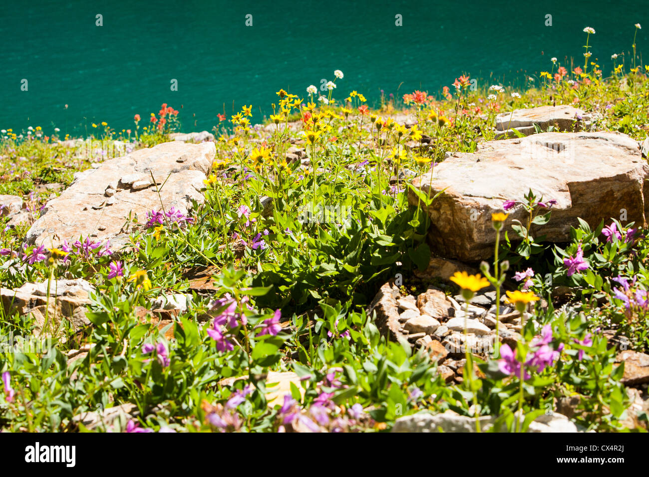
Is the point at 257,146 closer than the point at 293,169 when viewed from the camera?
No

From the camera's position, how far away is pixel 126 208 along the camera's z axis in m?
3.69

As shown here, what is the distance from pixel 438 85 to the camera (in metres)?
11.0

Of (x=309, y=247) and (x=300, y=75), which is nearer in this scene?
(x=309, y=247)

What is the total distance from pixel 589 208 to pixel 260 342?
185 cm

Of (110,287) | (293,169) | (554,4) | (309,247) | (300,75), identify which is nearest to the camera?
(110,287)

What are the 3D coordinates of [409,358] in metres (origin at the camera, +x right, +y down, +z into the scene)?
(0.28, 0.40, 1.67)

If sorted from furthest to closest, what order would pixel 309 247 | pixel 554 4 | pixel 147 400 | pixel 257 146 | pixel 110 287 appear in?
pixel 554 4, pixel 257 146, pixel 309 247, pixel 110 287, pixel 147 400

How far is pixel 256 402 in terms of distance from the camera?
5.23 ft

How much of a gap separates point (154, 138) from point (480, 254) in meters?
4.65

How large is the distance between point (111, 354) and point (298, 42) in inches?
505

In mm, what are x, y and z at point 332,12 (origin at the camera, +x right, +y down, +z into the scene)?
(245, -6723, 14875)

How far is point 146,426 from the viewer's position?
5.29 ft

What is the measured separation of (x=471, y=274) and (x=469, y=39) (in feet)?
41.3

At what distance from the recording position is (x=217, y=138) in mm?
6691

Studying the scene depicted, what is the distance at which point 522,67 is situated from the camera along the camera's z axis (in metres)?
11.9

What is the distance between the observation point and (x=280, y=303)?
2.50 m

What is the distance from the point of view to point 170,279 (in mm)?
2770

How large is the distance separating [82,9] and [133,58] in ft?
11.8

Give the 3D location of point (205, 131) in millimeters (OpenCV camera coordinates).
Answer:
(-1689, -1512, 7105)

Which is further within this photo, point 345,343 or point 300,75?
point 300,75

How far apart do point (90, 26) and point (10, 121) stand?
5.01 meters

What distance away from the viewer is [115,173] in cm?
431
